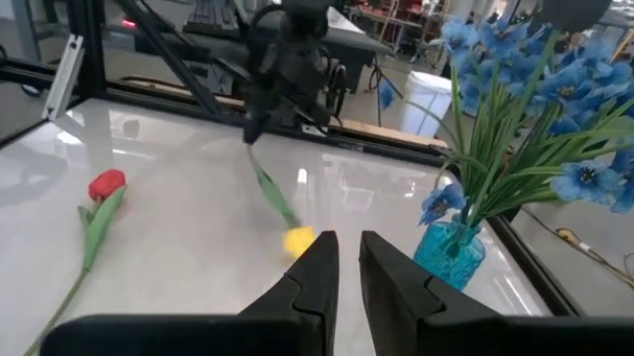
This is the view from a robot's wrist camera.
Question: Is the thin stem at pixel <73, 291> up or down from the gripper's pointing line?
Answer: down

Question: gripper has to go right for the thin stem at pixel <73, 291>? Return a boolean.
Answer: false

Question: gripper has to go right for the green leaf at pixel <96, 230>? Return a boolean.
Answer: false

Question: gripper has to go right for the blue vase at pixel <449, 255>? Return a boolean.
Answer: true

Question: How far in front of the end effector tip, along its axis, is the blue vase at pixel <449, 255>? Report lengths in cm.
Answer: ~20.0 centimetres

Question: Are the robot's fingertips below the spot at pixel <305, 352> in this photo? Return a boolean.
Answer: false

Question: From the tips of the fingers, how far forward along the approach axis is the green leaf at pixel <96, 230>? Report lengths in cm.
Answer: ~21.1 centimetres

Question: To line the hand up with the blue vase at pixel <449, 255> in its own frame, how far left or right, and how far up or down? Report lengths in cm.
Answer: 12.3 centimetres right, 12.7 centimetres down

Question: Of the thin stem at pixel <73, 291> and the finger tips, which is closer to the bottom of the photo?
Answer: the thin stem at pixel <73, 291>

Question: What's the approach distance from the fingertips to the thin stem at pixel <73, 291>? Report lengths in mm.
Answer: ~149 millimetres

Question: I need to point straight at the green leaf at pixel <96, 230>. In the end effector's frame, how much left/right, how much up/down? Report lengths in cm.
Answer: 23.9 centimetres left, 10.5 centimetres down

